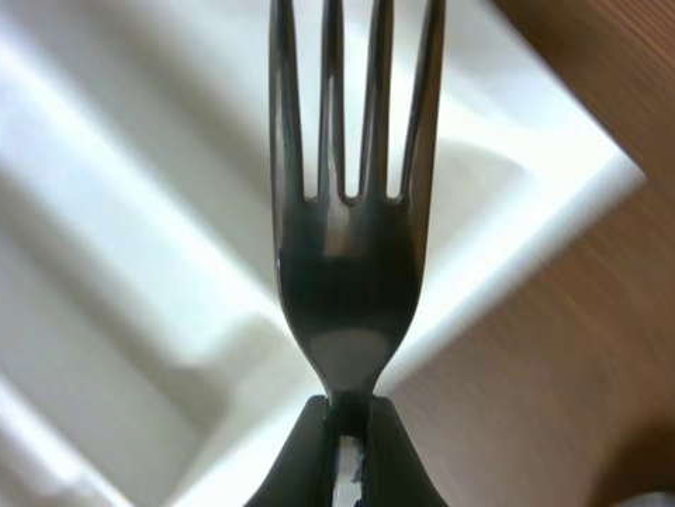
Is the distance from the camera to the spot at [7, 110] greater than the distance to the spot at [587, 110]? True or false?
True.
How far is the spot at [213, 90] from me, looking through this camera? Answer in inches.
7.9 in.
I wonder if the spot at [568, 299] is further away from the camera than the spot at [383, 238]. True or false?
True.
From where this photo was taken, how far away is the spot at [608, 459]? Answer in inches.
8.0 in.
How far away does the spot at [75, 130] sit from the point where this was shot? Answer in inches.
8.3 in.
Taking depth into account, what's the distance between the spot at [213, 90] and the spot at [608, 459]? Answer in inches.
9.6 in.
